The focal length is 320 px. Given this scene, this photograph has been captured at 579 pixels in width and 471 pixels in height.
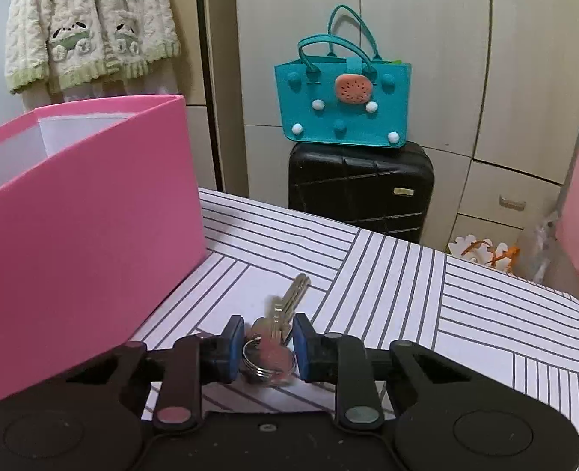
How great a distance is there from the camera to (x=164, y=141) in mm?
151

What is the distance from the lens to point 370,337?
0.167 meters

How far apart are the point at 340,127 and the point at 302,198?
0.197 meters

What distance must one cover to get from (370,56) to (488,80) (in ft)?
1.096

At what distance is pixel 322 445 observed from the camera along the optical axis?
0.158ft

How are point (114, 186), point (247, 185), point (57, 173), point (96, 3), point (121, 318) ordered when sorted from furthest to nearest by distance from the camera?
point (247, 185)
point (96, 3)
point (121, 318)
point (114, 186)
point (57, 173)

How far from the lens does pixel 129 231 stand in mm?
144

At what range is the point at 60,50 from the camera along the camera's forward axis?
23.54 inches

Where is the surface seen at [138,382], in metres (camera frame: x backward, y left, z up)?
(-0.070, 0.039, -0.038)

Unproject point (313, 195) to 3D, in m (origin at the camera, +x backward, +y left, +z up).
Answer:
(-0.775, -0.058, 0.097)

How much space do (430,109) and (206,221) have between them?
77.7 cm

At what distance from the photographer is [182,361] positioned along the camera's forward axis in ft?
0.246

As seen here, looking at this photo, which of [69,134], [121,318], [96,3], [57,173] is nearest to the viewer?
[57,173]

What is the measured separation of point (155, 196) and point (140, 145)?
3.0 centimetres

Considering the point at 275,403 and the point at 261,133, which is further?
the point at 261,133

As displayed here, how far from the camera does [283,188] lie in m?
1.044

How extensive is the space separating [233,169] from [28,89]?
0.760 m

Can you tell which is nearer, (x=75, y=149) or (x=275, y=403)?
(x=75, y=149)

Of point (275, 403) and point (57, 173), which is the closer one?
point (57, 173)

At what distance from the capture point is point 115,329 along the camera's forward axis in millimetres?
146

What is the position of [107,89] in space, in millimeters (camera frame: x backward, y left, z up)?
(-1034, 717, 604)

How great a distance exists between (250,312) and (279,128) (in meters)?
0.836

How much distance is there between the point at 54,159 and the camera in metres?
0.094
